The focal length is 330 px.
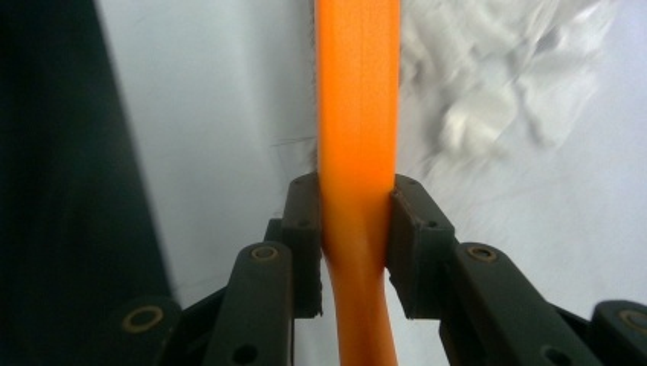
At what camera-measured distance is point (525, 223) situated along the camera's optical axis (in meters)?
0.161

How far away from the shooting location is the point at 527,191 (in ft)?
0.531

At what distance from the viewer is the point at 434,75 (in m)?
0.164

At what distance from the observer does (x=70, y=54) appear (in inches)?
6.48

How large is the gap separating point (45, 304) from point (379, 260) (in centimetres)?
17.0

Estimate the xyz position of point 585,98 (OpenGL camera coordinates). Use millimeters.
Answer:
(130, 42, -163)

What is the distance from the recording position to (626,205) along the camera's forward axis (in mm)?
161

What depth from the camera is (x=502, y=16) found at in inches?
6.32

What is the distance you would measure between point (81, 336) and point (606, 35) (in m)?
0.298

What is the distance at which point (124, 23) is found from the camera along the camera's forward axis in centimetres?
16.5

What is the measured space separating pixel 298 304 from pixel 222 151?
0.345ft

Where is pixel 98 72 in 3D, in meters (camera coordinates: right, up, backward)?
(-0.112, 0.055, -0.164)

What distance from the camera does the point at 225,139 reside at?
0.163 meters

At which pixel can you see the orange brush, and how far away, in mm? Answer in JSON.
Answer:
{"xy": [359, 115], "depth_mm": 87}

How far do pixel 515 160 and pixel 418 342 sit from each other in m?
0.100

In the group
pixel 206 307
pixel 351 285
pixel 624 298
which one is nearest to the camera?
pixel 206 307

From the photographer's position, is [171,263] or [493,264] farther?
[171,263]

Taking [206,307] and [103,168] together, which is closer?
[206,307]
